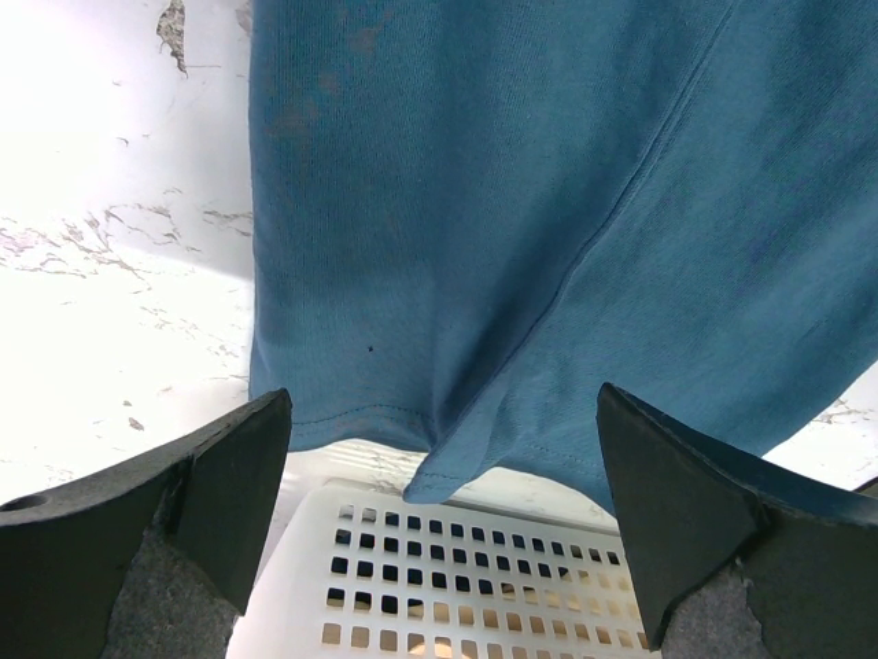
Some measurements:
Input: Where is the perforated white basket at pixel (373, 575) left-right relative to the gripper fingers, and how far, in inches? Return JSON. Use signs: + is right.
Output: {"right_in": -1.1}
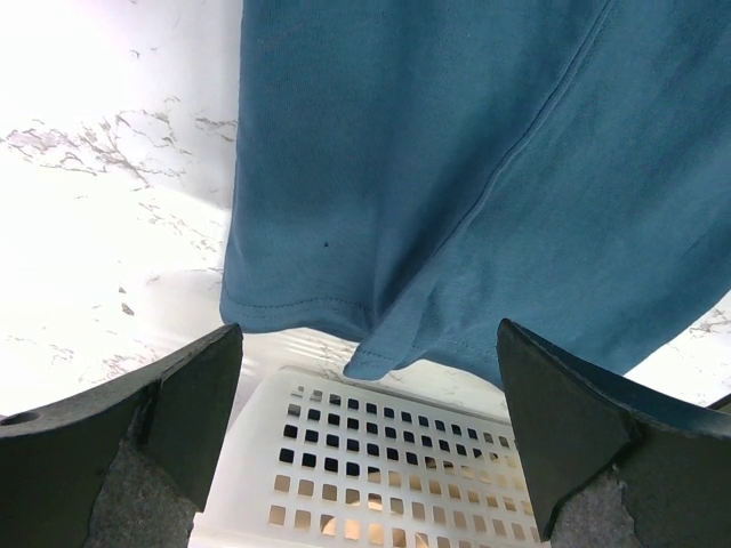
Input: Where is the perforated white basket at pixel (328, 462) left-right relative to the gripper fingers, and how far, in inches? Return JSON. Count right as positive.
Output: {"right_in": -0.7}
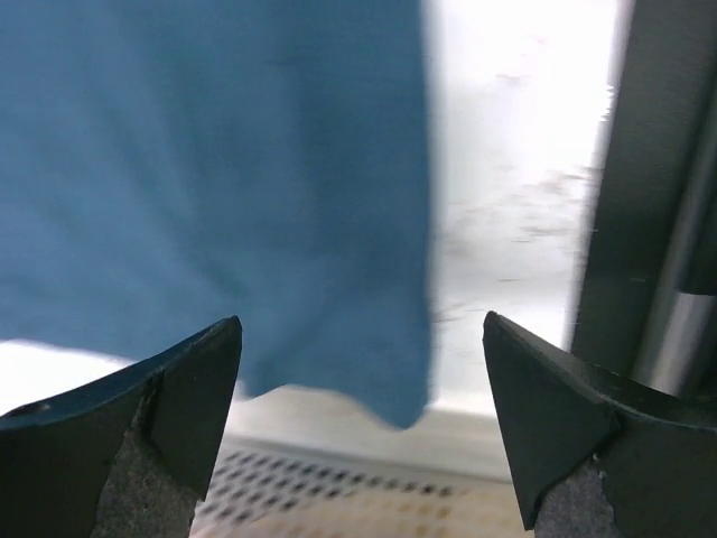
Input: Where is the blue cloth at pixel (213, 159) left-right relative to the gripper fingers, and how far, in inches? Return JSON. Count right as positive.
Output: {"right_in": -2.7}
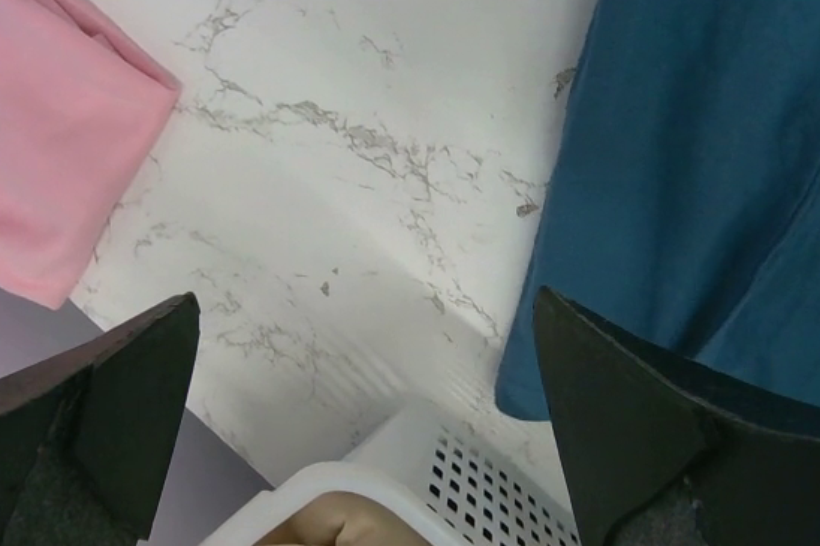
Input: Where is the perforated white basket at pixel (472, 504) left-right relative to the gripper fingers, and how far, in inches? Return JSON. Use signs: + is right.
Output: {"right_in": 2.0}
